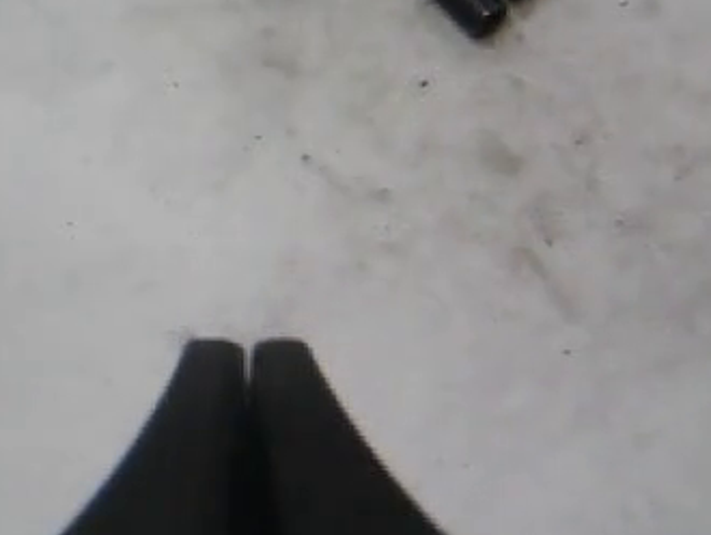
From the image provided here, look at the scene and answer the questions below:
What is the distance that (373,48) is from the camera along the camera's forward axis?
41.8 cm

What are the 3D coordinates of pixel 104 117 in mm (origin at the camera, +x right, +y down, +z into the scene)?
(-100, -59, 413)

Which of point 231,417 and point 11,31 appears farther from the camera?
point 11,31

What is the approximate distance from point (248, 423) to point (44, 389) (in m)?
0.301

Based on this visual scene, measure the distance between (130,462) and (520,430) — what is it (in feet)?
0.973

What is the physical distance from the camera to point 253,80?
0.416 metres

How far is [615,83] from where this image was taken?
40.9 cm

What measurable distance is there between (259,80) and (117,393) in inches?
5.21

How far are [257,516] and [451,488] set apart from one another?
0.890 ft

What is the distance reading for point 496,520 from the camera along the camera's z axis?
0.367 m

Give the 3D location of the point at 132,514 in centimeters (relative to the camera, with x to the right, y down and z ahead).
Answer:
(-1.7, 1.9, 8.3)

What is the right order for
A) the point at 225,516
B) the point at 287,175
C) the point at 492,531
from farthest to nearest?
the point at 287,175 > the point at 492,531 > the point at 225,516

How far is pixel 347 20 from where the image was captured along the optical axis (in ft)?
1.384

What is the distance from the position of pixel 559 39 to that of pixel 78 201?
19.8cm

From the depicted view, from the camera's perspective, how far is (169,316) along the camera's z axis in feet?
1.279

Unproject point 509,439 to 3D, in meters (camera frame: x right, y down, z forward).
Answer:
(0.051, 0.056, 0.374)

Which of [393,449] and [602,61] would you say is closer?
[393,449]

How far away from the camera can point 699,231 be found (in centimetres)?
39.2

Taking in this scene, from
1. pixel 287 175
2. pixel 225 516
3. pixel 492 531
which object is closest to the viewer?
pixel 225 516

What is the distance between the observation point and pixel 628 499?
368mm

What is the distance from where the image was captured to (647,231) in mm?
393

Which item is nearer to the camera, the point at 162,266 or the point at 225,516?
the point at 225,516
